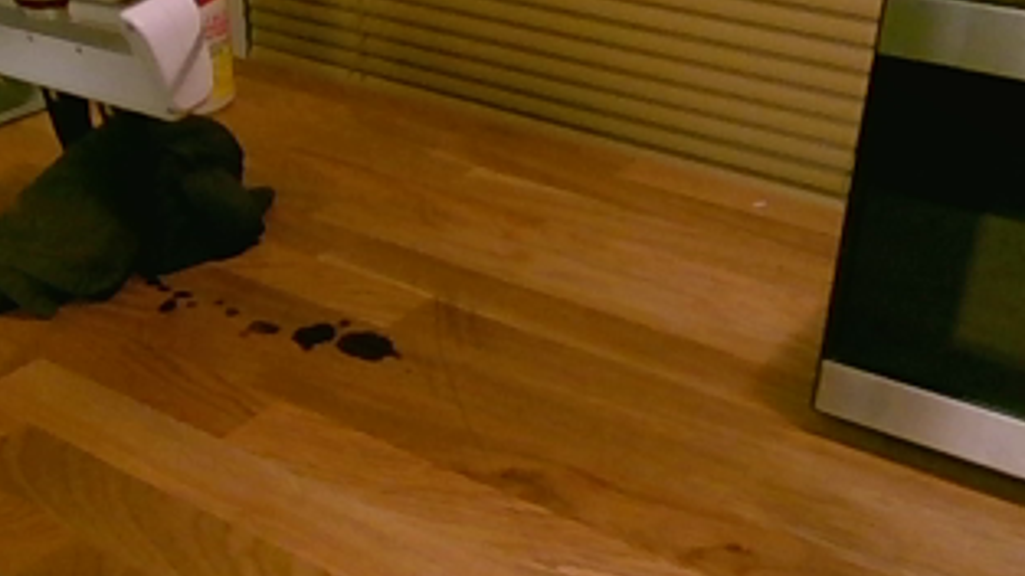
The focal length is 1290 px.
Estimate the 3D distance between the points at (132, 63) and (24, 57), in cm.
10.5
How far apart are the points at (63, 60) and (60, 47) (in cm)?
0.9
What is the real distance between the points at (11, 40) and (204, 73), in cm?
14.7
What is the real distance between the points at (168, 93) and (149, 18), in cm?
4.5
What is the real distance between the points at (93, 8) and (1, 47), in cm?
12.5
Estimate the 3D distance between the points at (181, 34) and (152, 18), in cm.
2.2
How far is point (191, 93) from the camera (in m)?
0.77
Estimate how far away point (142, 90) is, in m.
0.78
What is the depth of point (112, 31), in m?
0.77
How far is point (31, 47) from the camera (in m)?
0.82
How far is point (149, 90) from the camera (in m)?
0.78
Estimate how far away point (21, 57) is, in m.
0.83
